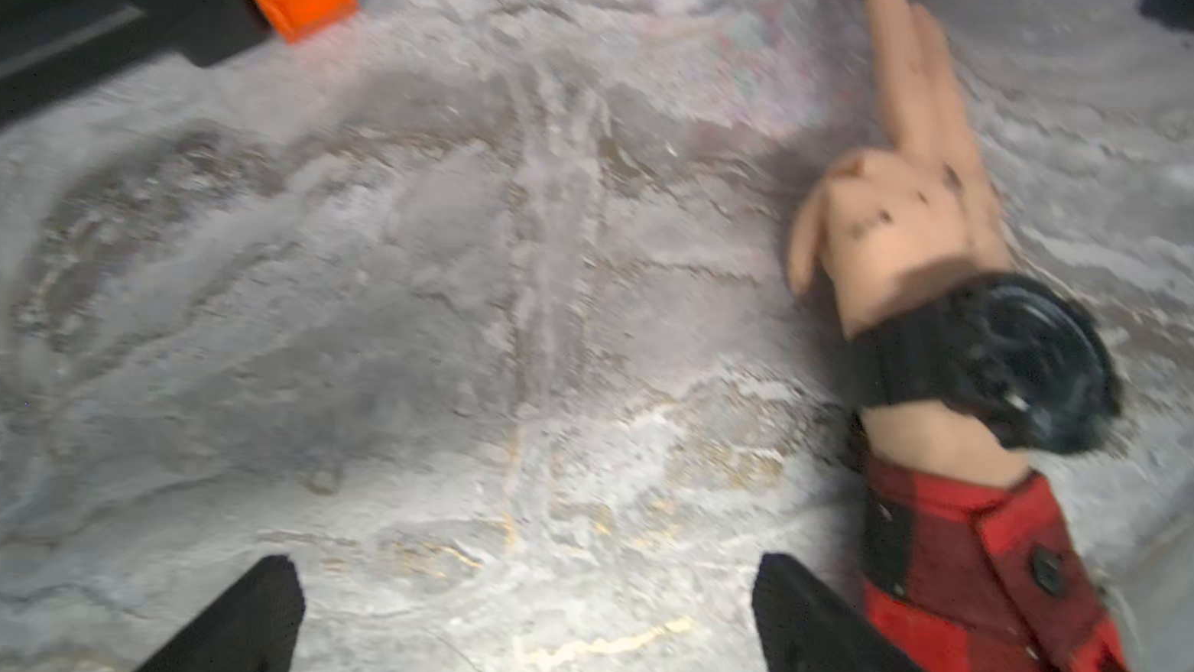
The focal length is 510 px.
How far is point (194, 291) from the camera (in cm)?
21.4
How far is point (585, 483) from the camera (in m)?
0.210
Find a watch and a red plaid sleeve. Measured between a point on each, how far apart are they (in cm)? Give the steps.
Watch: pixel (1000, 351), depth ≈ 15.2 cm
Red plaid sleeve: pixel (979, 590), depth ≈ 16.0 cm
Gap across the image ≈ 7.1 cm
Depth gap = 16.0 - 15.2 = 0.8 cm
Total distance = √(gap across the image² + depth gap²) = √(7.1² + 0.8²) = 7.1 cm
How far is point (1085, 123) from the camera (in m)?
0.251
